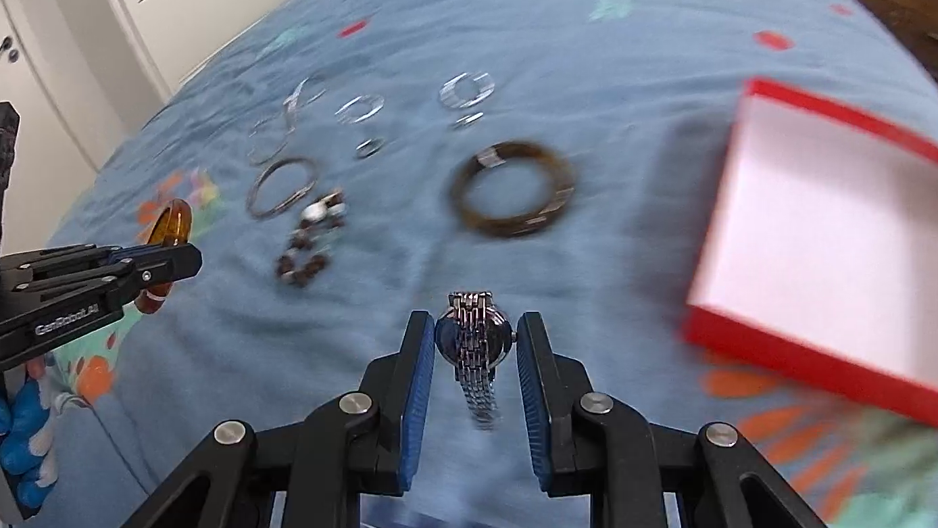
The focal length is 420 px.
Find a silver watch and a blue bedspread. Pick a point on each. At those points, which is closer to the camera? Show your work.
Silver watch: pixel (474, 337), depth ≈ 11.6 cm
Blue bedspread: pixel (618, 32), depth ≈ 39.6 cm
Compare the depths: 11.6 < 39.6
Closer: silver watch
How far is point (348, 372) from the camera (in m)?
0.205
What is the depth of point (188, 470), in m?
0.051
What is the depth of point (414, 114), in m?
0.349
